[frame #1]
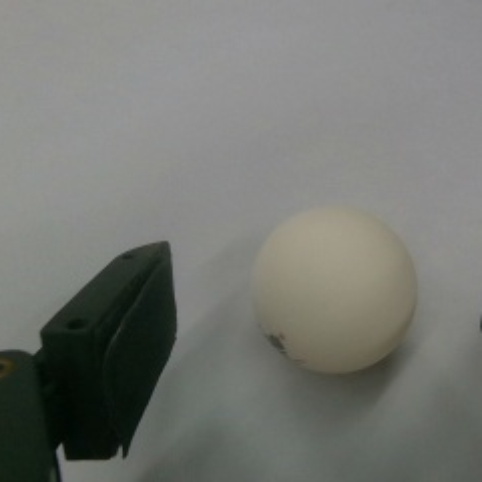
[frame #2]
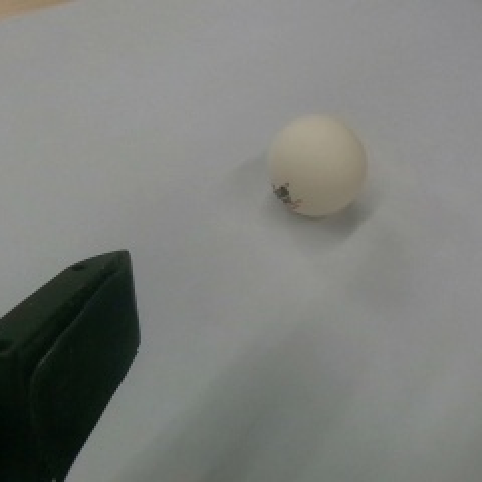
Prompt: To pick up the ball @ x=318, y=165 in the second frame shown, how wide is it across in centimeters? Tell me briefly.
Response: The breadth of the ball @ x=318, y=165 in the second frame shown is about 3.8 cm.

